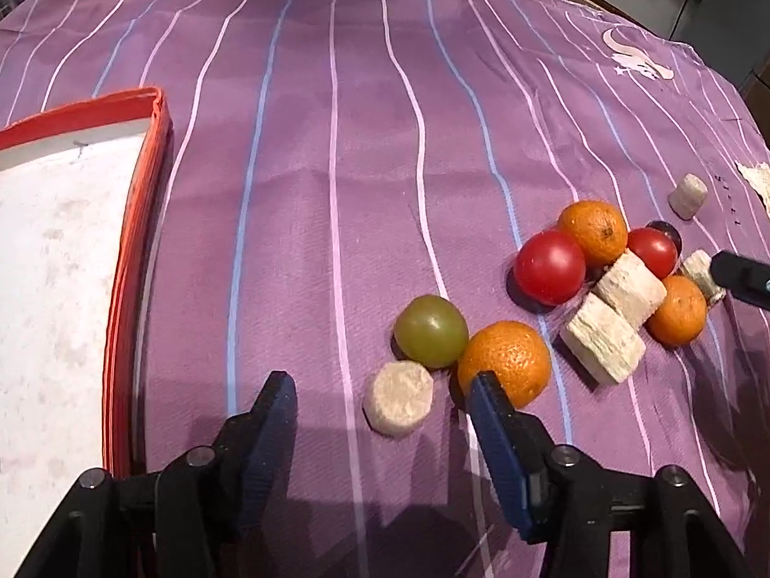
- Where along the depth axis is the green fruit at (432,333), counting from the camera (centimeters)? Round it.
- approximately 13 centimeters
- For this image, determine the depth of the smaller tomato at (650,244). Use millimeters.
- approximately 161 millimeters
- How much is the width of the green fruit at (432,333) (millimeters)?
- approximately 26 millimeters
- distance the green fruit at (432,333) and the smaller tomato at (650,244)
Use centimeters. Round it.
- approximately 12 centimeters
